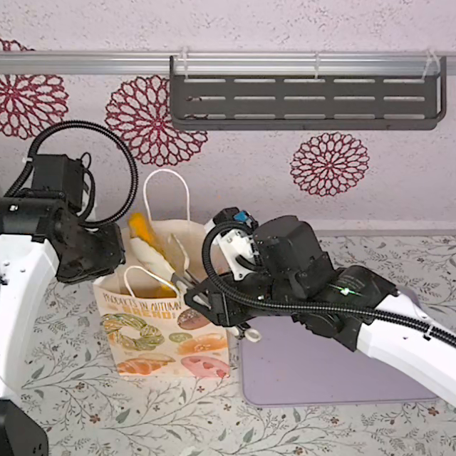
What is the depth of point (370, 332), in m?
0.536
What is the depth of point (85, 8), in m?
0.886
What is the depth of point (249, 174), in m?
1.161
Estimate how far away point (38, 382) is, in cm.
99.9
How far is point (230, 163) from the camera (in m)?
1.137
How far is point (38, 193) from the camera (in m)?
0.635
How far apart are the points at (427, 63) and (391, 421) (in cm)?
63.7
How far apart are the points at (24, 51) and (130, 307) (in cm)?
51.6
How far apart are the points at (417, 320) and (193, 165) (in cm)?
73.0
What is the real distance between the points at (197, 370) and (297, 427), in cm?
21.0
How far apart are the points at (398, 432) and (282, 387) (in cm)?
21.8
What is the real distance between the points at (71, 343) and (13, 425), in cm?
60.6
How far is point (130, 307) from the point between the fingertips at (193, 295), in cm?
11.6
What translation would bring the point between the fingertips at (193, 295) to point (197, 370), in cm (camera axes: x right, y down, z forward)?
-1.3, 14.6, 23.6
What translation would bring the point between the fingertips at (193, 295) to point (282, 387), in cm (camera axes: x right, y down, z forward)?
14.5, 17.6, 22.5
